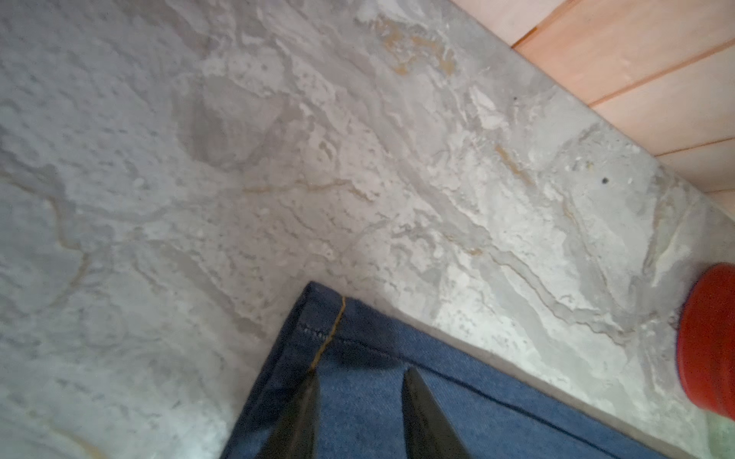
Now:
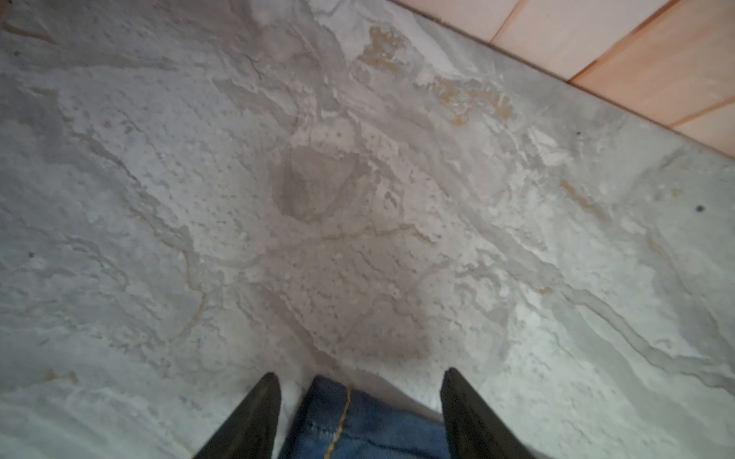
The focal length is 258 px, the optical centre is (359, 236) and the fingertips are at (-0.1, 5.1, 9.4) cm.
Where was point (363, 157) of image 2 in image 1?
[294, 98]
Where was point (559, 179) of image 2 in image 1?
[495, 143]
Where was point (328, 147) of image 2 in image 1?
[251, 81]
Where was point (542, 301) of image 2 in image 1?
[472, 262]
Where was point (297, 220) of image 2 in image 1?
[211, 167]
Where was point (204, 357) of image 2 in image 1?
[90, 330]
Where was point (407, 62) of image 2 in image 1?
out of view
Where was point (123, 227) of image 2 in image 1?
out of view
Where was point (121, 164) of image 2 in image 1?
out of view
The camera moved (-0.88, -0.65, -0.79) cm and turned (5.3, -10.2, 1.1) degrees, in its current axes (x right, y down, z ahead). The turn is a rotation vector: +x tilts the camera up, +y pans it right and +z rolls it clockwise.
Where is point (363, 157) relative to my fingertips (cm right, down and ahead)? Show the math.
In image 1: (294, 98)
Lens distortion: small, but non-square pixels can throw off triangulation
Depth ≈ 10.8 cm
Right of the camera ≈ 0.2 cm
Down from the camera ≈ -3.1 cm
Offset = (right, down, depth) - fingertips = (0.2, -3.1, 10.8) - (-0.1, 5.1, 9.4) = (0.3, -8.2, 1.4) cm
If I closed now, would that point be between the fingertips? no
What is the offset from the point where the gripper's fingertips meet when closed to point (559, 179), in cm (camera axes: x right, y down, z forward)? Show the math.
In image 1: (495, 143)
Lens distortion: small, but non-square pixels can throw off triangulation
Depth ≈ 11.6 cm
Right of the camera ≈ 9.0 cm
Down from the camera ≈ -2.4 cm
Offset = (right, down, depth) - fingertips = (9.0, -2.4, 11.6) - (-0.1, 5.1, 9.4) = (9.1, -7.5, 2.2) cm
If I closed now, would that point be between the fingertips? no
